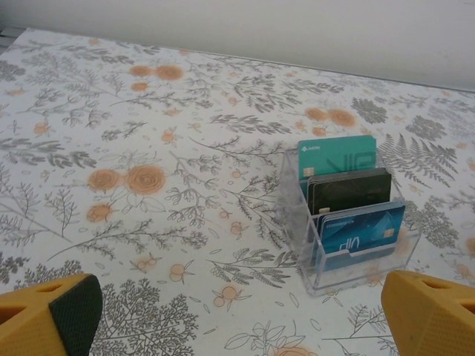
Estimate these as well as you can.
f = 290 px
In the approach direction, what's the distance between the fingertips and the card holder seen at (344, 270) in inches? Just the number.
5.1
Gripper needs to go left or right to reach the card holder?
right
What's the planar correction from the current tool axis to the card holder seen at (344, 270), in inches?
right by 3.7 and down by 4.5
